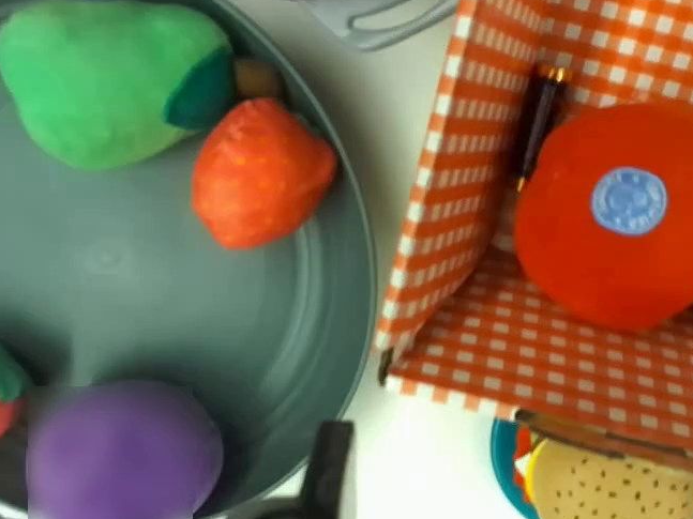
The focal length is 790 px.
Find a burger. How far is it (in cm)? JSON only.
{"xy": [613, 502], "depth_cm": 29.6}
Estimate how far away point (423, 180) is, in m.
0.212
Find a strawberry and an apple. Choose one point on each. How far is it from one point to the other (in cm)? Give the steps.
Strawberry: pixel (261, 174), depth ~ 28.1 cm
Apple: pixel (635, 216), depth ~ 25.6 cm
Difference in the image plane ~ 12.8 cm
Depth difference = 28.1 - 25.6 = 2.5 cm
Distance = sqrt(difference in the image plane**2 + depth difference**2) = sqrt(12.8**2 + 2.5**2) = 13.0 cm
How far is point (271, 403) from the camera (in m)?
0.361
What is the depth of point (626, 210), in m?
0.256
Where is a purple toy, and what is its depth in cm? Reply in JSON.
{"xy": [126, 462], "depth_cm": 31.7}
